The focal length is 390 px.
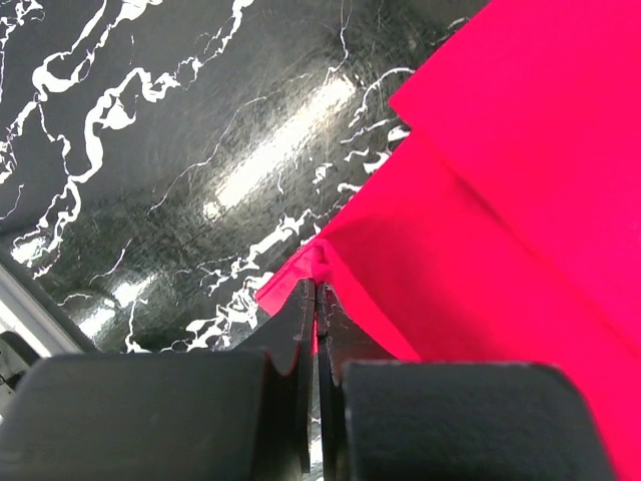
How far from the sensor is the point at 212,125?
0.217 metres

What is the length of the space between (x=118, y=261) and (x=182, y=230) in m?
0.056

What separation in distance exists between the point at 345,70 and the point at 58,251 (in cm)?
22.7

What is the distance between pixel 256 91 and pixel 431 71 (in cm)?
8.9

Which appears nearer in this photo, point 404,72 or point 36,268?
point 404,72

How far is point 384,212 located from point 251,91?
9.5 centimetres

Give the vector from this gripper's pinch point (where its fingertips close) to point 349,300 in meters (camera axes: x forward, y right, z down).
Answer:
(0.063, 0.017, 0.011)

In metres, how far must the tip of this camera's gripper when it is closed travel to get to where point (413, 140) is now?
0.093

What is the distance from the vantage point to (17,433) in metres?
0.029

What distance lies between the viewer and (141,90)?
0.720 feet

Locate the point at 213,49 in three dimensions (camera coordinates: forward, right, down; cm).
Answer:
(20.4, -5.7, -10.3)

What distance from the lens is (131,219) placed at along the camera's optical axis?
0.812 ft

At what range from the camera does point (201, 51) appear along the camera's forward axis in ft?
0.676

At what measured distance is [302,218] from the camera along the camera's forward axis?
22.2 centimetres

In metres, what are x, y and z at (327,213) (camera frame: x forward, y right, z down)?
(0.218, 0.003, -0.017)

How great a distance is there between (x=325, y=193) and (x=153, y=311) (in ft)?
0.481

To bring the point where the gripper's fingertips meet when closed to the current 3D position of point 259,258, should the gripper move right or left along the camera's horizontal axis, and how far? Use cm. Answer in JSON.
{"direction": "left", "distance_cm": 3.5}

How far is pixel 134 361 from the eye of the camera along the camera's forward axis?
0.033 metres

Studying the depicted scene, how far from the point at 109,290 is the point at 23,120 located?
0.119 meters

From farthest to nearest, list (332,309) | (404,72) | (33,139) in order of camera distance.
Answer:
(33,139)
(404,72)
(332,309)

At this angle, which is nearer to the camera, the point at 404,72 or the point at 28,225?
the point at 404,72

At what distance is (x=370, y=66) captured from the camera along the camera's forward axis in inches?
7.51

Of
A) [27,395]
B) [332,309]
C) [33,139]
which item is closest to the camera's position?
[27,395]

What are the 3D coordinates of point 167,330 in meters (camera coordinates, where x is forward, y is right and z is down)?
(0.268, -0.106, 0.059)

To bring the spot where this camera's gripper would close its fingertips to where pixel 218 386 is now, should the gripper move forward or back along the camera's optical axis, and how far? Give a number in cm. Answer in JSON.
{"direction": "back", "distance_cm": 11.7}

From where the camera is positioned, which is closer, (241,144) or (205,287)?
(241,144)

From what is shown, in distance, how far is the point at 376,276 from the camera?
0.209 metres
